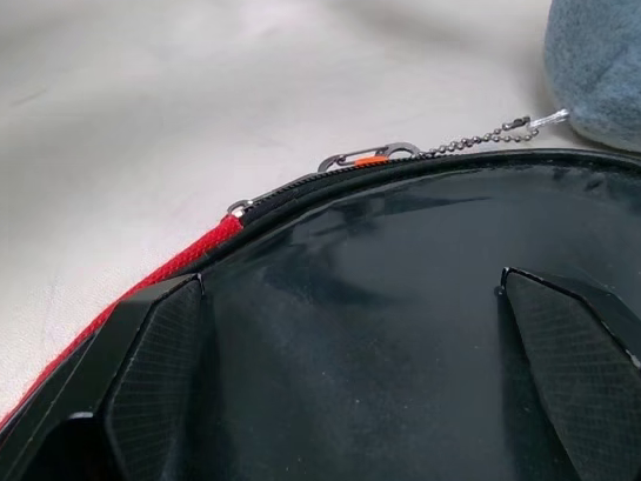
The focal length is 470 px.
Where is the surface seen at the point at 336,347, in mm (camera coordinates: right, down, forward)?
(3, 22, 97)

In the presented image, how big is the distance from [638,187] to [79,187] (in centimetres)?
15.9

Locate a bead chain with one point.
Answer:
[474,141]

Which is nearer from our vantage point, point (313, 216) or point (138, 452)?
point (138, 452)

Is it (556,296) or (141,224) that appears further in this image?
(141,224)

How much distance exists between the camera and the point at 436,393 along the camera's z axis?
0.298 feet

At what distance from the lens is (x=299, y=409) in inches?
3.56

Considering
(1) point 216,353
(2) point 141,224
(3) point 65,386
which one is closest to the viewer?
(3) point 65,386

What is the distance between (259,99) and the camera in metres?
0.171

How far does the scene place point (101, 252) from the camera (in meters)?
0.128

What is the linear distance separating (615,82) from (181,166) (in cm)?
12.4

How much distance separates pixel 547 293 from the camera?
0.083 m

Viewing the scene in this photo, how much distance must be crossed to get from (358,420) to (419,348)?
0.019 metres

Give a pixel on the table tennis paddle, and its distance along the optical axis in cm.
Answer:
[404, 355], 9.5 cm

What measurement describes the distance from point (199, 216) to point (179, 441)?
0.218ft

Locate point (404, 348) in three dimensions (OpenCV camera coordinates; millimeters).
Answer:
(17, 22, 96)

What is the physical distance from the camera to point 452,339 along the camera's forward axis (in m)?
0.097

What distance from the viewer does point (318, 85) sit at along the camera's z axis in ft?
0.568

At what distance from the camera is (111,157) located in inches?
6.10
